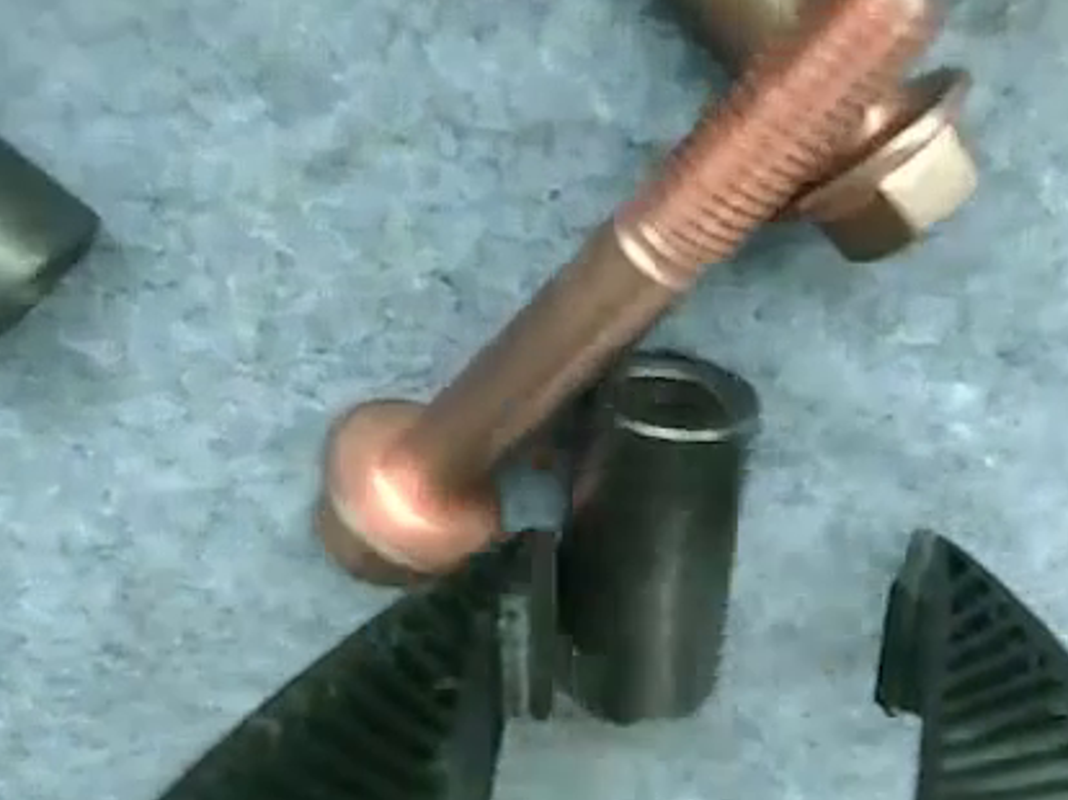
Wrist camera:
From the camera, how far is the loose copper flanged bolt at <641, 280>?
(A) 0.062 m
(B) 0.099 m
(B)

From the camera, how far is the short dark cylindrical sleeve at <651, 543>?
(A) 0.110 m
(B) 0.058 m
(A)

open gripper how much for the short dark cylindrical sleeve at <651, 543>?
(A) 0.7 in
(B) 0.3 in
(A)

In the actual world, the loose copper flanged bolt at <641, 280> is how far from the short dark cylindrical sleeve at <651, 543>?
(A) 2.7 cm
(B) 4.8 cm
(A)

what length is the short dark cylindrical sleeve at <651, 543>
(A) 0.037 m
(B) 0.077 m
(A)

